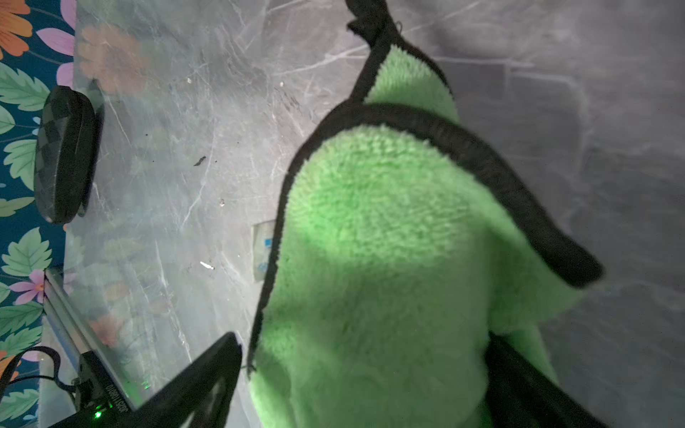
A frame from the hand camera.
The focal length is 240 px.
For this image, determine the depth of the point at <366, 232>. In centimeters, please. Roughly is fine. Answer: around 6 centimeters
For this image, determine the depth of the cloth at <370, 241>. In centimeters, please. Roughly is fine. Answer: around 6 centimeters
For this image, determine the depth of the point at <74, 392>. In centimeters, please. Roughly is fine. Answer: around 32 centimeters
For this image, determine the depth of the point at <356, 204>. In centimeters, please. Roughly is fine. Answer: around 6 centimeters
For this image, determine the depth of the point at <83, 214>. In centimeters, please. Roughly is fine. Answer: around 34 centimeters
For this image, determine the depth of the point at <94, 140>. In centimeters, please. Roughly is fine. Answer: around 31 centimeters
